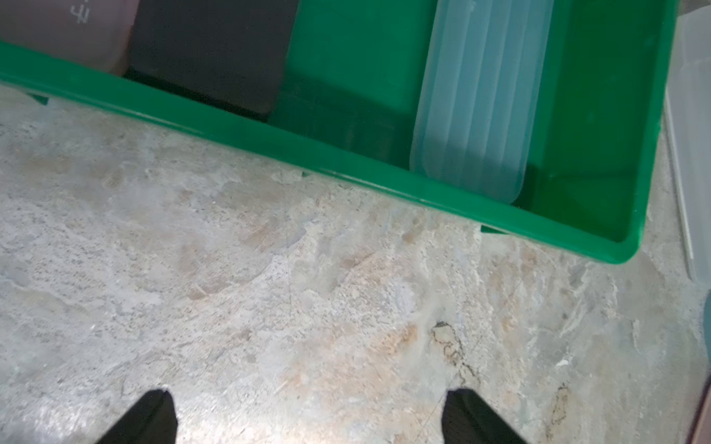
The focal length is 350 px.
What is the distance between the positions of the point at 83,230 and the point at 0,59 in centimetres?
8.3

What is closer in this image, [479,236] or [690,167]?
[479,236]

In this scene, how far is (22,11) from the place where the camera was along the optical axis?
0.122 metres

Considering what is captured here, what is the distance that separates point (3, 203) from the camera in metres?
0.142

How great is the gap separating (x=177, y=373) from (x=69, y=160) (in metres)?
0.115

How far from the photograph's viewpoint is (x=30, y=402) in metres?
0.150

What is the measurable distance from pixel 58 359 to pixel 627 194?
0.991ft

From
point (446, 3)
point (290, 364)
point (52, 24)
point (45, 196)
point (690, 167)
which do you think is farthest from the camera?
point (690, 167)

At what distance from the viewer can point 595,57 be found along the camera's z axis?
23.8 centimetres

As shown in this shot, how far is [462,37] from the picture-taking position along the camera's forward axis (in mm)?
224

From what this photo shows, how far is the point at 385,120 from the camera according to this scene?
0.707 feet

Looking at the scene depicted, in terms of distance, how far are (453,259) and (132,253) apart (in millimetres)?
193

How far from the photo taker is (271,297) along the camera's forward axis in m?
0.195

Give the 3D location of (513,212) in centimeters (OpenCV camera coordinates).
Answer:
(7.4, -0.5, 17.9)

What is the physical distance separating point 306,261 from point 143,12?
5.48 inches

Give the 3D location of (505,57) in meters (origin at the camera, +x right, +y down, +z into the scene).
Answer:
(0.095, -0.101, 0.237)

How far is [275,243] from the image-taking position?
0.637ft

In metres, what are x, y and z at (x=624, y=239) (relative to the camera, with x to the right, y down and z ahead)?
(0.140, 0.008, 0.206)

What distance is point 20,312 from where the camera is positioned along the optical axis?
14.7 cm

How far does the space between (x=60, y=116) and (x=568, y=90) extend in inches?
11.86

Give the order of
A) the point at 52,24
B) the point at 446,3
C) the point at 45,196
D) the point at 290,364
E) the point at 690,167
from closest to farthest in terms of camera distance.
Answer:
the point at 52,24, the point at 45,196, the point at 290,364, the point at 446,3, the point at 690,167

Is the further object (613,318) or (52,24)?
(613,318)
